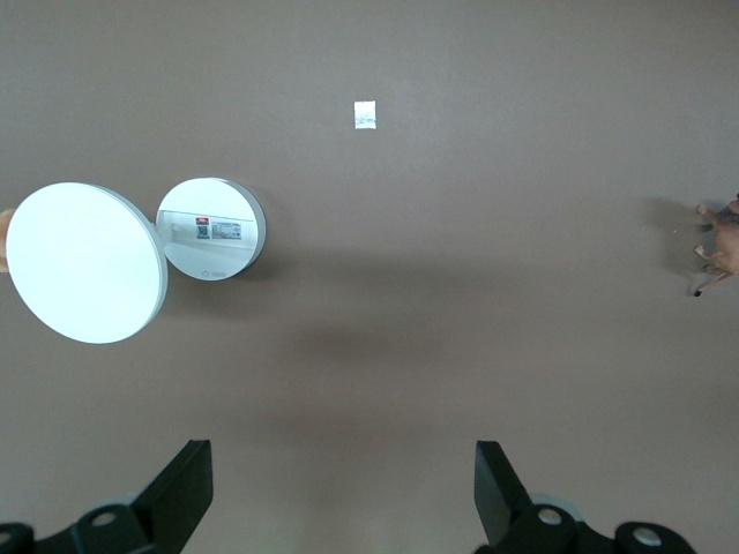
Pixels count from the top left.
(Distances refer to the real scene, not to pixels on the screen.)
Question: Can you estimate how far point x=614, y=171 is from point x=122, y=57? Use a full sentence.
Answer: Going straight from point x=122, y=57 to point x=614, y=171 covers 58.0 cm.

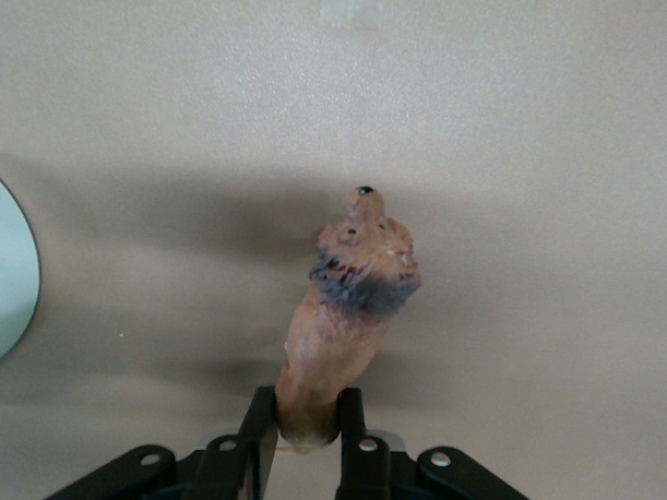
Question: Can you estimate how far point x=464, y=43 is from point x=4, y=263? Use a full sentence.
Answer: Going straight from point x=4, y=263 to point x=464, y=43 covers 20.0 cm.

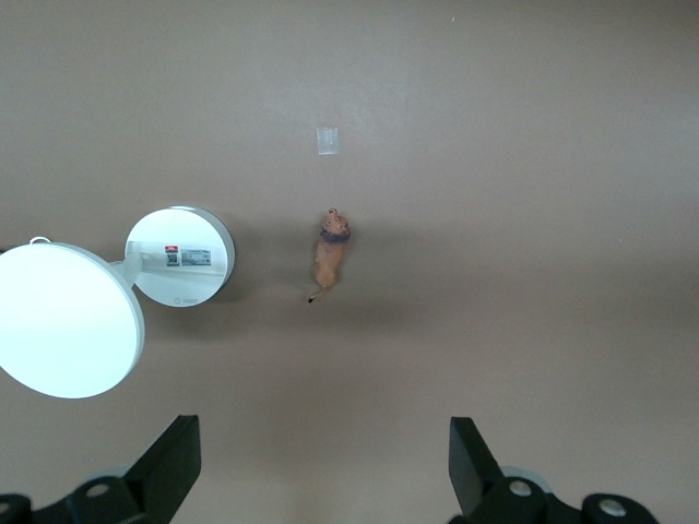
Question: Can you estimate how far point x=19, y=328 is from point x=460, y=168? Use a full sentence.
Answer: Going straight from point x=460, y=168 to point x=19, y=328 covers 45.7 cm.

